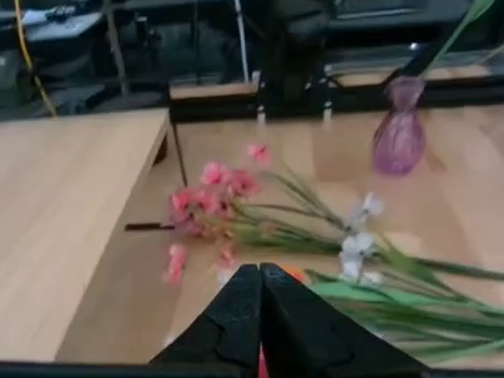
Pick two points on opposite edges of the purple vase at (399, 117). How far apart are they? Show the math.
Actual size ~ 11.6 cm
Opposite edges: (399, 77), (399, 175)
Size in the image = 175 - 77 = 98 px
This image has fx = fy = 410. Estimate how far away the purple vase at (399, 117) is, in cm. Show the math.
Distance = focal length * actual size / size in the image = 410 * 11.6 / 98 = 48.5 cm
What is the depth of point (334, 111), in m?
0.67
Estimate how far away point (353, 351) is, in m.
0.06
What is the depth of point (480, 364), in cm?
29.3
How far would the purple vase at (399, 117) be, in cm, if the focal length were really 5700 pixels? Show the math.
Distance = focal length * actual size / size in the image = 5700 * 11.6 / 98 = 674.7 cm
